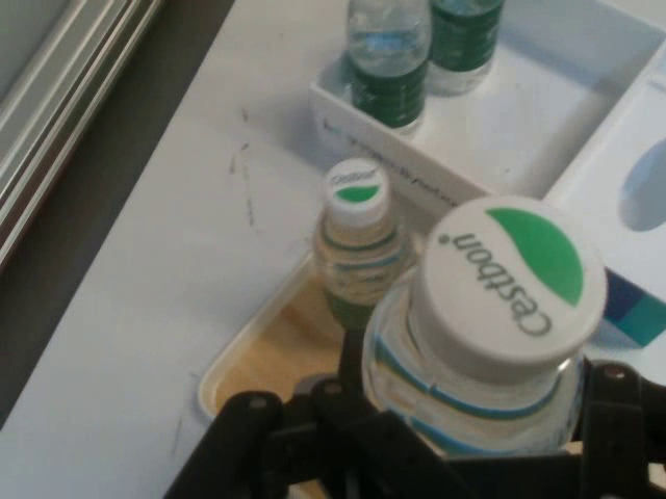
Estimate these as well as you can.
camera depth of the tray bottle at (360,251):
33.4 cm
range to the point at (340,408):
12.4 cm
range delta the point at (37,28) minus the point at (227,326):
13.4 cm
the point at (354,21) observed depth:
42.8 cm
